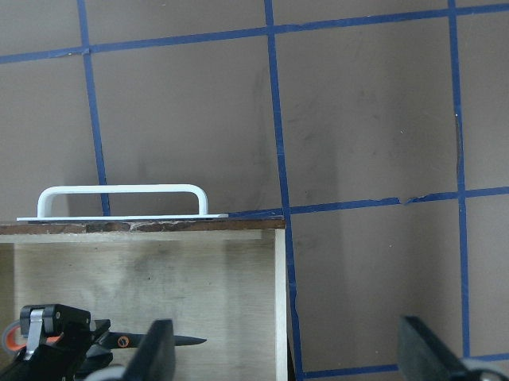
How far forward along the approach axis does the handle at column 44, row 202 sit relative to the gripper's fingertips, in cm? 21.1
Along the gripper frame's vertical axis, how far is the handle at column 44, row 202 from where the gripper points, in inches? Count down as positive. -1.1
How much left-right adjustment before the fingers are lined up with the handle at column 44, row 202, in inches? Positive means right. -8.8
